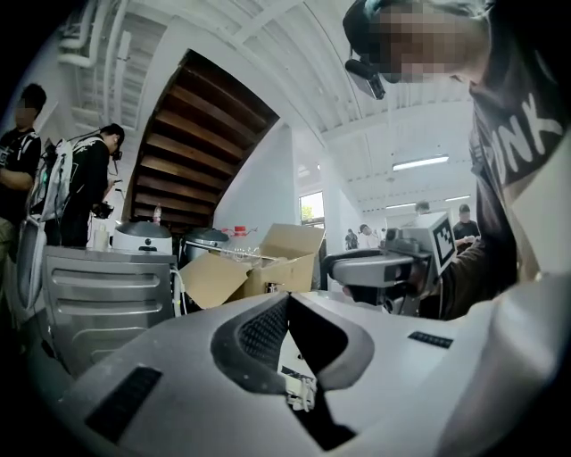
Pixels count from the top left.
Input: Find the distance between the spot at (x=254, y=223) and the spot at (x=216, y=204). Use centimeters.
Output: Around 100.8 centimeters
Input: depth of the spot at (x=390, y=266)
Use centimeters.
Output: Around 14.4 centimeters
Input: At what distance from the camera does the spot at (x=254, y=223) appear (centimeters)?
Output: Around 170.2 centimeters
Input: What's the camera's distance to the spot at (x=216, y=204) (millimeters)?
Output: Around 2178 millimeters
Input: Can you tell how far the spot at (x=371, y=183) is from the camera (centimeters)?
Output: Around 329.5 centimeters
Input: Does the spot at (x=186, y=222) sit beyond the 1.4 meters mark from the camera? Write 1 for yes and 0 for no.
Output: 1
